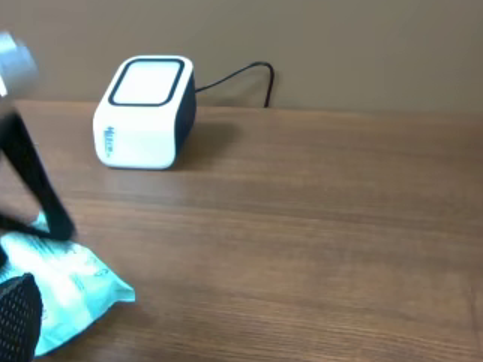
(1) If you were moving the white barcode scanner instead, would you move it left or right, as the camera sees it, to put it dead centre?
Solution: right
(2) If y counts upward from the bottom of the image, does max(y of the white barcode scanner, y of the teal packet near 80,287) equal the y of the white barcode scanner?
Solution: yes
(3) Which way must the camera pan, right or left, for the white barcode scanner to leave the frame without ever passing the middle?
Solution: right
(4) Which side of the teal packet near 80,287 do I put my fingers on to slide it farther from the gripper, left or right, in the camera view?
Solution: right
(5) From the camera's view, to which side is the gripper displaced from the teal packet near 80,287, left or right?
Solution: right
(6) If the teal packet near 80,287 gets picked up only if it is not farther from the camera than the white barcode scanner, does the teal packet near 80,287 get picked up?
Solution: yes
